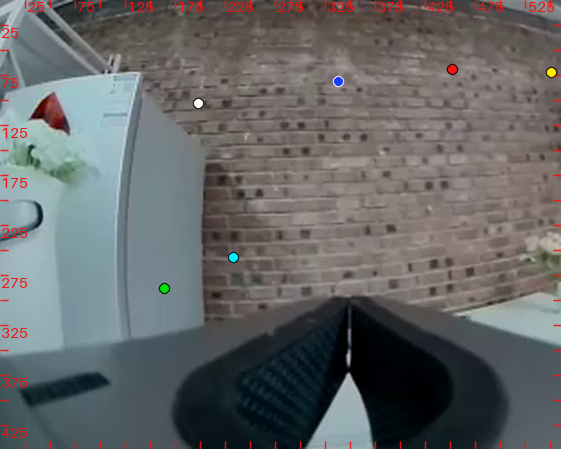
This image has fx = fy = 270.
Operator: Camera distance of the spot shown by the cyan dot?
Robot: 1174 mm, roughly.
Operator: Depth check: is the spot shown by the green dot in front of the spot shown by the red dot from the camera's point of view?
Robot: yes
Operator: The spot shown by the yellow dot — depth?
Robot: About 980 mm.
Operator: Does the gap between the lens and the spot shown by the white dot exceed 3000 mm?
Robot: no
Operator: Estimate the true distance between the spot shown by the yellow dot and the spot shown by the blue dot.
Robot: Best guess: 1464 mm.
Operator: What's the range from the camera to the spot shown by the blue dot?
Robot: Roughly 1135 mm.
